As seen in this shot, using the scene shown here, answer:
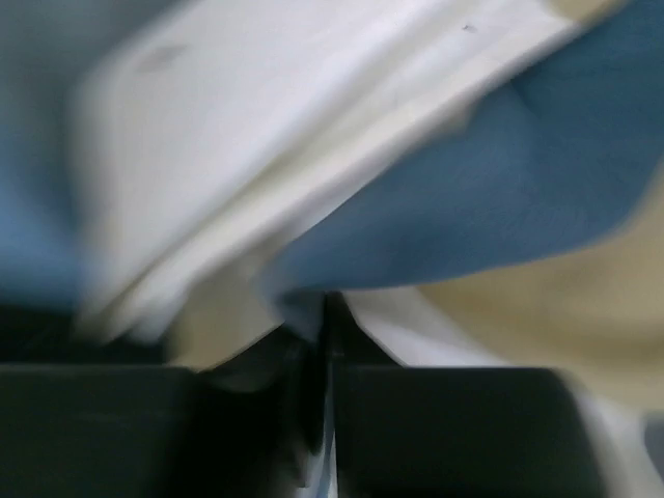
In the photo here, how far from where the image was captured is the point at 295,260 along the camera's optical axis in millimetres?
126

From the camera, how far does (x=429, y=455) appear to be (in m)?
0.029

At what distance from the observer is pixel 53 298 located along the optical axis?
0.337 feet

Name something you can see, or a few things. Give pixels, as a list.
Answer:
- pillowcase [467,197]

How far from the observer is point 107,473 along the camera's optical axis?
29mm

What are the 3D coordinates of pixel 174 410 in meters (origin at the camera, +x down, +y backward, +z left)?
(0.013, -0.032, 0.013)

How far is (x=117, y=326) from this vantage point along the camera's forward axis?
0.353 ft

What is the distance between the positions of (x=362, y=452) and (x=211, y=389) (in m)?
0.014

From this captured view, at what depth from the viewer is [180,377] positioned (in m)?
0.034

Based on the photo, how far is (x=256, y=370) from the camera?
0.077m

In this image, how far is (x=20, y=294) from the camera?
99 mm

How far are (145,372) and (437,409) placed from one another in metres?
0.024

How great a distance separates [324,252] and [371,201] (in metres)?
0.021

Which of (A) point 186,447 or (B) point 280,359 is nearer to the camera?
(A) point 186,447

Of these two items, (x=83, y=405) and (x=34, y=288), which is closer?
(x=83, y=405)

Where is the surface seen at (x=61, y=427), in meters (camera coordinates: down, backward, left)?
(0.014, -0.031, 0.021)
